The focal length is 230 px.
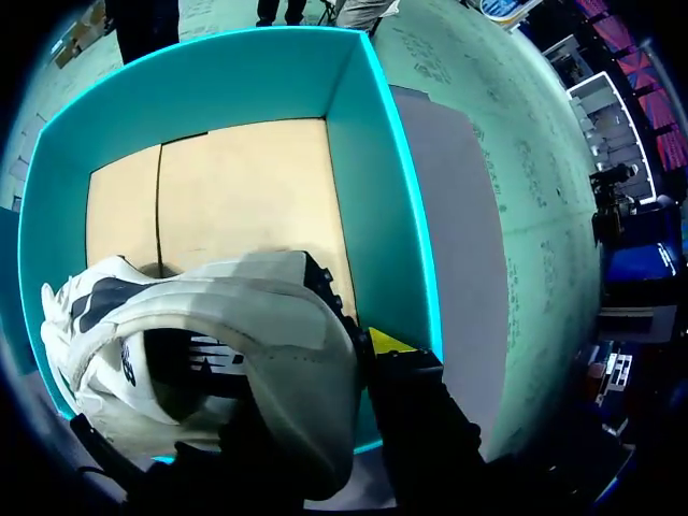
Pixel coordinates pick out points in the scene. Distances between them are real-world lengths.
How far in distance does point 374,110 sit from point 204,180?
0.188m

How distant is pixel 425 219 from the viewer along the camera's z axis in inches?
4.69

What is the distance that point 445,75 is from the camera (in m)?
1.449

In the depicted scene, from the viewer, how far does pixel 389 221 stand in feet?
0.467

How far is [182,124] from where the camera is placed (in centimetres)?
17.0

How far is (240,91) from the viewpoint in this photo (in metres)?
0.161

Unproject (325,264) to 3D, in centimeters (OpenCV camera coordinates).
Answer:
(-2.5, 1.8, 23.6)

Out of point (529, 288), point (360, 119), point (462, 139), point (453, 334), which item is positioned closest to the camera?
point (360, 119)

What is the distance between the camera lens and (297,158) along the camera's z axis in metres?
0.234

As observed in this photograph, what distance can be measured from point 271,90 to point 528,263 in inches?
83.41

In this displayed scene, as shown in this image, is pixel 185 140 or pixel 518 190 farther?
pixel 518 190

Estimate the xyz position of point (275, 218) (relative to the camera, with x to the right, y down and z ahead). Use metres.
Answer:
(-0.075, -0.030, 0.224)

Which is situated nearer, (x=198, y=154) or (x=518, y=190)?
(x=198, y=154)

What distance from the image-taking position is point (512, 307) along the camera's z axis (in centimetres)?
140.9

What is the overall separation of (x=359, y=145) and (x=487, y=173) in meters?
0.298

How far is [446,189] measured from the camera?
0.302 meters

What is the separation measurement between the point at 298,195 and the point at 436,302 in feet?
0.578

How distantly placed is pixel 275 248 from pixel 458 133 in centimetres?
34.5

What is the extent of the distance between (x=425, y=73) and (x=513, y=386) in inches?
112.65

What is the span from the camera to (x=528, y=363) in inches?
58.60

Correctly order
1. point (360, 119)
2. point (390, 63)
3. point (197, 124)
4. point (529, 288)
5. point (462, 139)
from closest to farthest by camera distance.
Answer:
point (360, 119), point (197, 124), point (462, 139), point (390, 63), point (529, 288)

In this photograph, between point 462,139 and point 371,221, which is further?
point 462,139

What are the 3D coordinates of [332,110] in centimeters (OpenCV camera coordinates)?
(-1.8, -14.9, 21.5)
